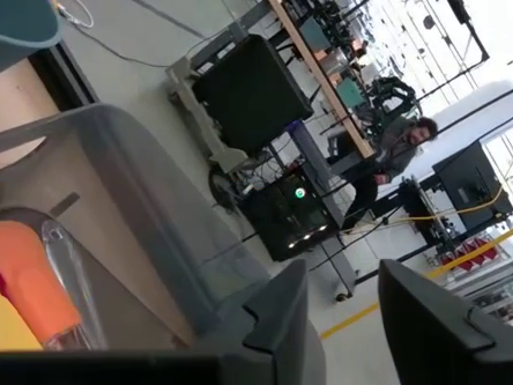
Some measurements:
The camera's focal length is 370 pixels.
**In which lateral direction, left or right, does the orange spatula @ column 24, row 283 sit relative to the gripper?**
left

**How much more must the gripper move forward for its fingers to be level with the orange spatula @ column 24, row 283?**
roughly 1.9 in

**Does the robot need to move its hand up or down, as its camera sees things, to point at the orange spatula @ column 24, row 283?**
down

